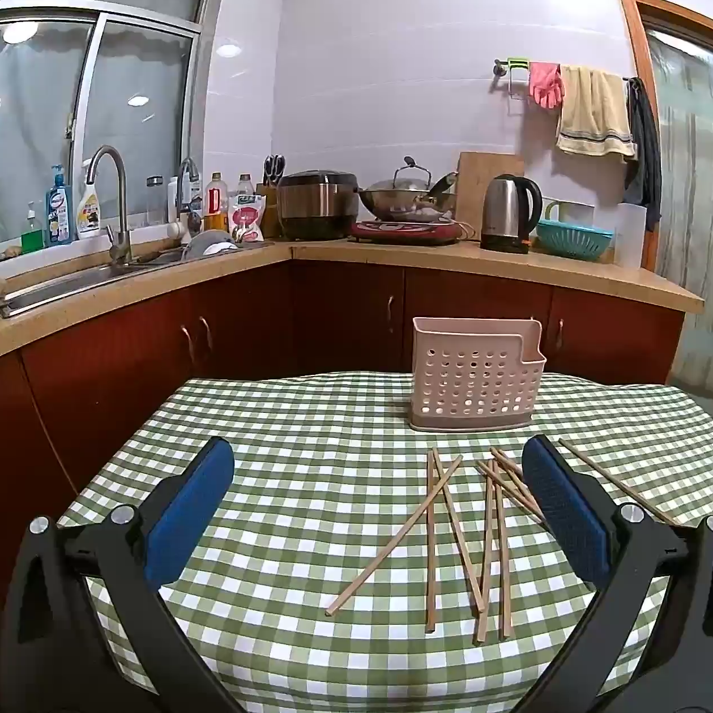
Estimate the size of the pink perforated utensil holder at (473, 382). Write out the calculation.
Physical size ~ 16.1 cm
Edge pixels: (476, 431), (478, 319)
Size in the image = sqrt((478 - 476)**2 + (431 - 319)**2) = 112 px
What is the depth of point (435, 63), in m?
1.11
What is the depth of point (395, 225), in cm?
102.3
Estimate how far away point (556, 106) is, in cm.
95.1
